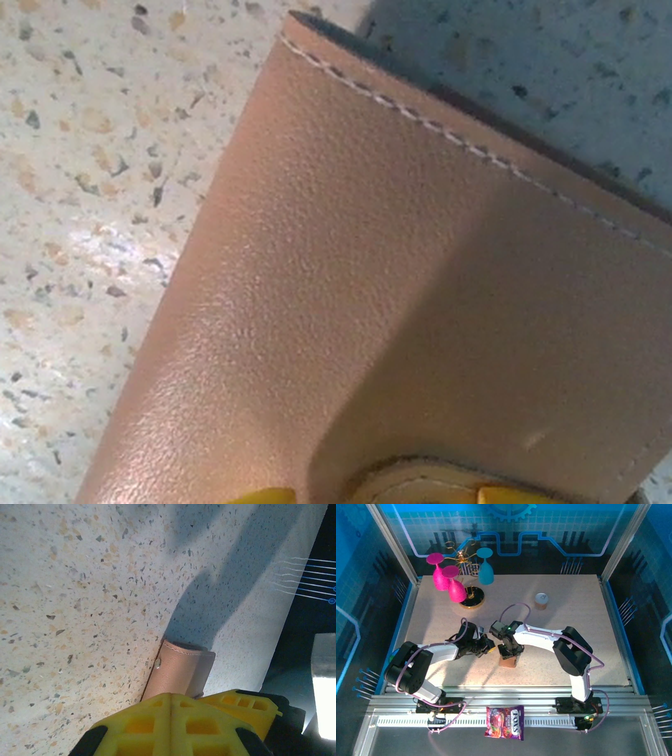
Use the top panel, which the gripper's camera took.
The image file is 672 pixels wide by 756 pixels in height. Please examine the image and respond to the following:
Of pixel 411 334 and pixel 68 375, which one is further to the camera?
pixel 68 375

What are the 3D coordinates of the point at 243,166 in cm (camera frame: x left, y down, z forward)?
(1.1, -1.0, 7.9)

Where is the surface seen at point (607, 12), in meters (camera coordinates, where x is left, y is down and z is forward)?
(-0.036, -0.032, 0.084)

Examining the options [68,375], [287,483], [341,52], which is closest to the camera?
[341,52]

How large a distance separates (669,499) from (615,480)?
0.102 ft

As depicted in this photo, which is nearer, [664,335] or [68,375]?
[664,335]

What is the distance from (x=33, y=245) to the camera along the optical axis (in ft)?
0.349

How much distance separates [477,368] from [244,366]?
3.1cm

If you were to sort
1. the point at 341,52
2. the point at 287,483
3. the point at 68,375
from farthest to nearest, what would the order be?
the point at 68,375 → the point at 287,483 → the point at 341,52

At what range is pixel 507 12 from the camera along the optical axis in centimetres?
8.6

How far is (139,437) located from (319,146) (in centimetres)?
5.1

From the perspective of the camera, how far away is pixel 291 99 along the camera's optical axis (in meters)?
0.074

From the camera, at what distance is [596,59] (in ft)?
0.283

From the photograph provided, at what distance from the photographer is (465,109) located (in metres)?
0.075

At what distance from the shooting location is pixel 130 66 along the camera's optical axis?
0.311 ft

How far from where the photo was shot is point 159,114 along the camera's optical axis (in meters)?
0.096

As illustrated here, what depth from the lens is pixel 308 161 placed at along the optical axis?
75mm

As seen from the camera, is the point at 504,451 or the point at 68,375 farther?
the point at 68,375

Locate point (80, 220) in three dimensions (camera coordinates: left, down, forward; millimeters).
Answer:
(40, -5, 104)

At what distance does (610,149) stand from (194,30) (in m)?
0.061

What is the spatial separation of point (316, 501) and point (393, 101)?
0.058m

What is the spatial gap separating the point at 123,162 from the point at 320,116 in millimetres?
40

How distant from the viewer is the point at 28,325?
112 mm
